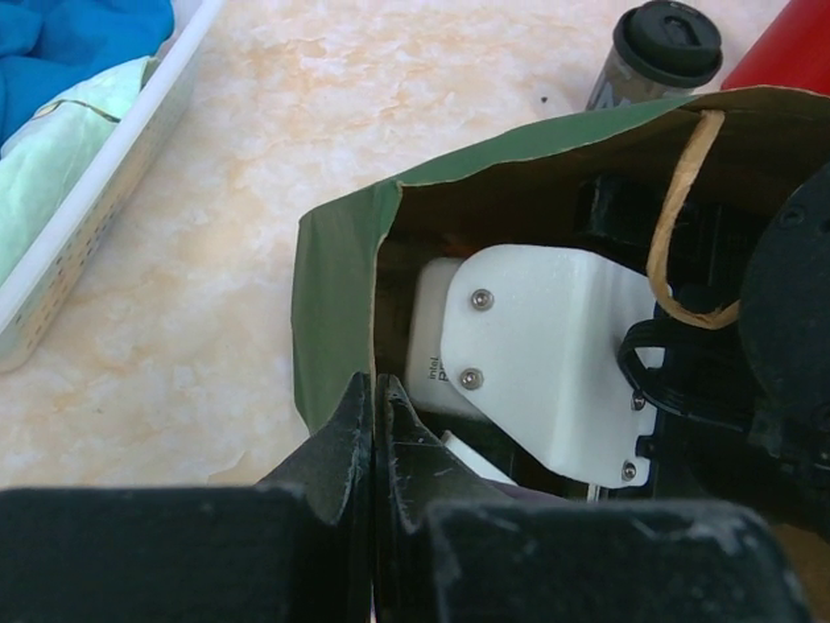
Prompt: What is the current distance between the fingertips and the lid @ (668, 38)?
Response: 43.6 cm

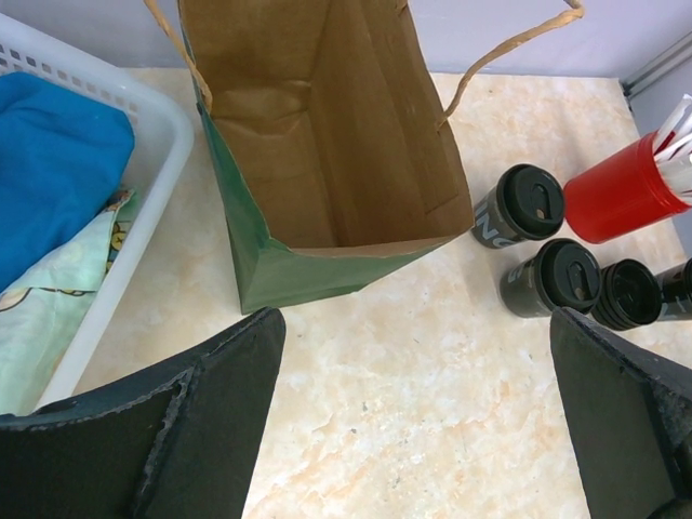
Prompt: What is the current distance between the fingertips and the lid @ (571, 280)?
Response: 39.3 cm

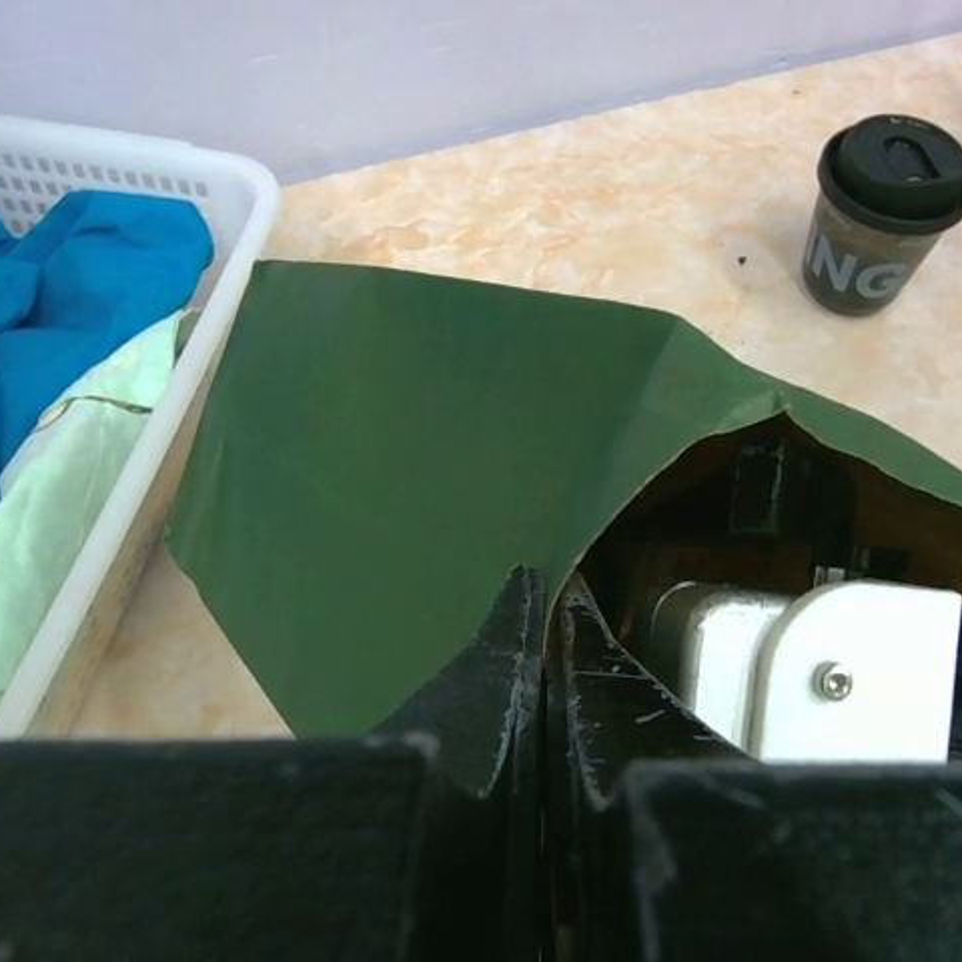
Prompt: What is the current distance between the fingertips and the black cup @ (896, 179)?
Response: 42.1 cm

